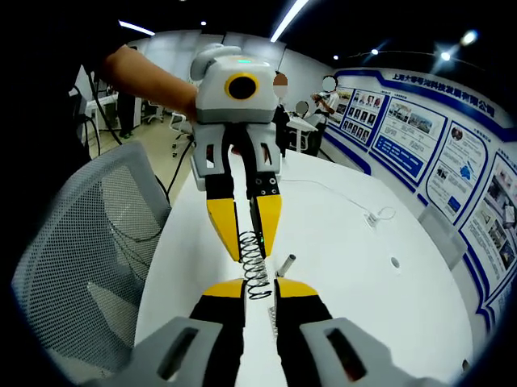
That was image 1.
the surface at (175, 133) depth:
9 ft
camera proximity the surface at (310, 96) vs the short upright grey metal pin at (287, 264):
The short upright grey metal pin at (287, 264)
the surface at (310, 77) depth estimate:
12 ft
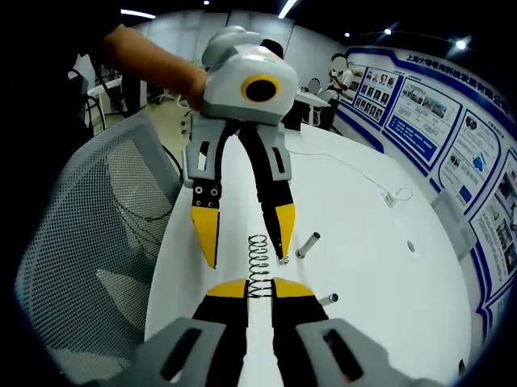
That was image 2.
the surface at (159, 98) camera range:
10 ft
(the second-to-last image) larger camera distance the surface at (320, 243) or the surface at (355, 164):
The surface at (355, 164)
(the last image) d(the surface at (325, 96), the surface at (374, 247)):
8 ft
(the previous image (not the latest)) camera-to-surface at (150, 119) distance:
10 ft
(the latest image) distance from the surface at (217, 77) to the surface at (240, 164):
1 ft
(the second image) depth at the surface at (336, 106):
7 ft
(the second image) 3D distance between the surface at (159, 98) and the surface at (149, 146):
14 ft
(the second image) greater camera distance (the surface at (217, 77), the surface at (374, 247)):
The surface at (374, 247)
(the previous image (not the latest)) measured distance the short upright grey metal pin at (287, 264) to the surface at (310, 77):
17 ft
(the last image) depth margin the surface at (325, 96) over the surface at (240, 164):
6 ft
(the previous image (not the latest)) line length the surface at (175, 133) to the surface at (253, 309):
11 ft
